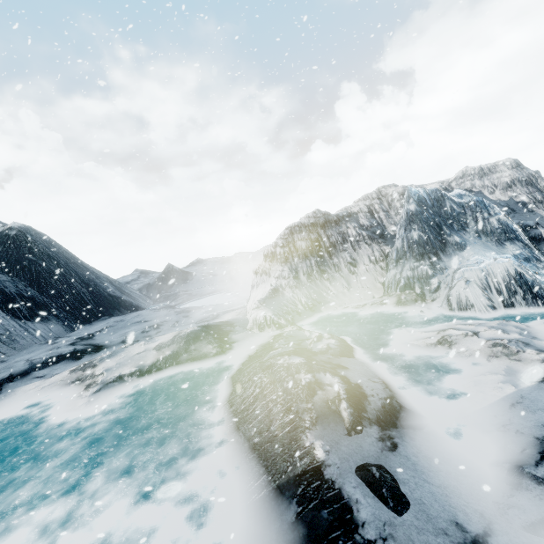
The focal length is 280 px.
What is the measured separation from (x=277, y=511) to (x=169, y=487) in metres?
2.54

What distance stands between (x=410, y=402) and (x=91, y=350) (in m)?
16.2

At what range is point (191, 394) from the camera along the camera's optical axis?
29.5 ft

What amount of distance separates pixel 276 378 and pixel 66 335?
21.3 metres

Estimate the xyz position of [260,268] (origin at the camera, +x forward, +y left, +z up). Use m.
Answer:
(18.14, 0.76, 0.23)

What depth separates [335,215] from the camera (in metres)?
18.6

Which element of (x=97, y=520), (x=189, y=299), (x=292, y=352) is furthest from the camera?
(x=189, y=299)

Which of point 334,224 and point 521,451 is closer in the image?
point 521,451

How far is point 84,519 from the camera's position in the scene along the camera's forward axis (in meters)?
5.17

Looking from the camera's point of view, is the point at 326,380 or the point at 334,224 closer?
the point at 326,380

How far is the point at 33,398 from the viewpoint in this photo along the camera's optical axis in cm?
1132

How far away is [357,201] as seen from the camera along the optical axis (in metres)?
20.6

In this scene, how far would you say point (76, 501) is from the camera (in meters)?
5.66

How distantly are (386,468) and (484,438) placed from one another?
1.95m

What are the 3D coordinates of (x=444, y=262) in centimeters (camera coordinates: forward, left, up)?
(1315, -814, 41)

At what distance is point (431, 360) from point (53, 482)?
31.7 ft

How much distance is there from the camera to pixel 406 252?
575 inches

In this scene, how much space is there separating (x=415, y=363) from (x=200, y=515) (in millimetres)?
6191

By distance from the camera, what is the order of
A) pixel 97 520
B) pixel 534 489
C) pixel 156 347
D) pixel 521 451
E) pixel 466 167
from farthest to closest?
pixel 466 167, pixel 156 347, pixel 97 520, pixel 521 451, pixel 534 489

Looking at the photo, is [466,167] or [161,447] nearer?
[161,447]

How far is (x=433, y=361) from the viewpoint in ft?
24.7

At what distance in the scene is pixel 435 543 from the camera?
3.18 m

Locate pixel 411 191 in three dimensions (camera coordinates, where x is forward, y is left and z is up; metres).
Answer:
(16.60, -8.25, 4.73)
